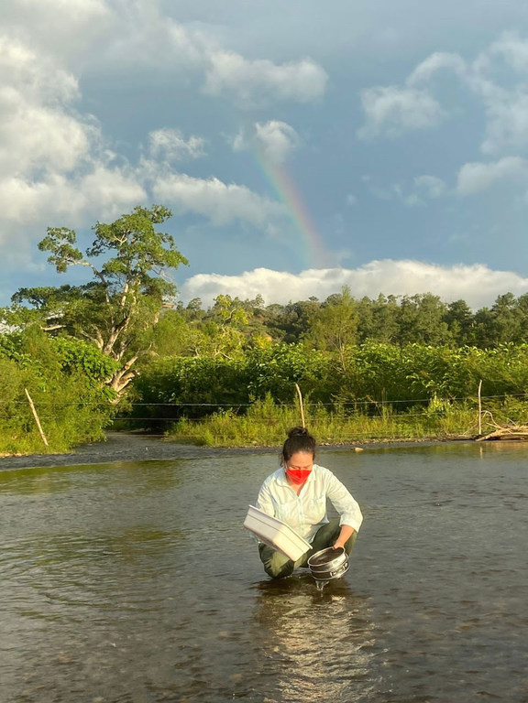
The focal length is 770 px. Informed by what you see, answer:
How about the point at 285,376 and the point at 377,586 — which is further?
the point at 285,376

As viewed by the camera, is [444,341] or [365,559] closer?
[365,559]

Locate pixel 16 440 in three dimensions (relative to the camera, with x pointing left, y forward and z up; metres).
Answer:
(6.65, 20.64, -2.40)

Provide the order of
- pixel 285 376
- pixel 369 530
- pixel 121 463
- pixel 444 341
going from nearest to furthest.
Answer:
pixel 369 530 → pixel 121 463 → pixel 285 376 → pixel 444 341

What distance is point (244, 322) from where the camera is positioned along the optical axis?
169 ft

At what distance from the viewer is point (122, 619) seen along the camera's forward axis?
490cm

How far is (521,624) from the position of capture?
14.7 feet

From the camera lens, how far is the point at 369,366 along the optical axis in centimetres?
2641

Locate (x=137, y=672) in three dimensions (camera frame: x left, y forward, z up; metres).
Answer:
(0.65, 3.94, -1.65)

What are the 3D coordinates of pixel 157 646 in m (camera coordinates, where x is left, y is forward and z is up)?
(0.60, 4.34, -1.67)

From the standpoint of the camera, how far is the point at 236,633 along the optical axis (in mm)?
4539

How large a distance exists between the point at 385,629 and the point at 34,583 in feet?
9.55

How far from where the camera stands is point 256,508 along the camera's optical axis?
18.2 ft

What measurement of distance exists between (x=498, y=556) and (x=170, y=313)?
4132 centimetres

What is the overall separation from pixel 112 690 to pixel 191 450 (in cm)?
1754

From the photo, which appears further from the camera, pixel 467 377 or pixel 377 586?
pixel 467 377

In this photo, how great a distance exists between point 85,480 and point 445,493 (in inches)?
267

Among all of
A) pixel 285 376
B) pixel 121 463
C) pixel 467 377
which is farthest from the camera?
pixel 285 376

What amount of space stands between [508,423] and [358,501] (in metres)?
12.6

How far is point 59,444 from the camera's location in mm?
21391

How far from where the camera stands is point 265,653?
4188 millimetres

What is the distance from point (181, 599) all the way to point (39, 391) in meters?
18.7

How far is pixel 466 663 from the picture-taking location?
3.90 m
